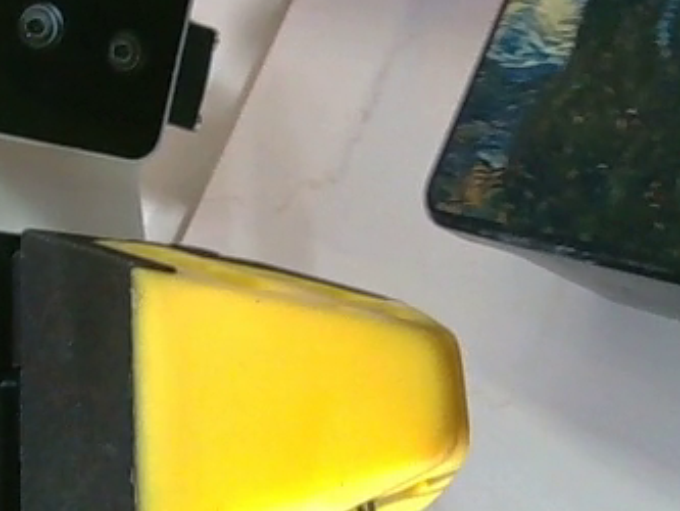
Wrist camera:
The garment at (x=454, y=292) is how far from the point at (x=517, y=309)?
Garment not visible
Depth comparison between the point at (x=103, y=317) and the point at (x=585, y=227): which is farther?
The point at (x=585, y=227)
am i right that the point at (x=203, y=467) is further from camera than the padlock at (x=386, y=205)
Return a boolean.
Padlock not visible
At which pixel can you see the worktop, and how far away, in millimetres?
(x=458, y=270), 375 millimeters
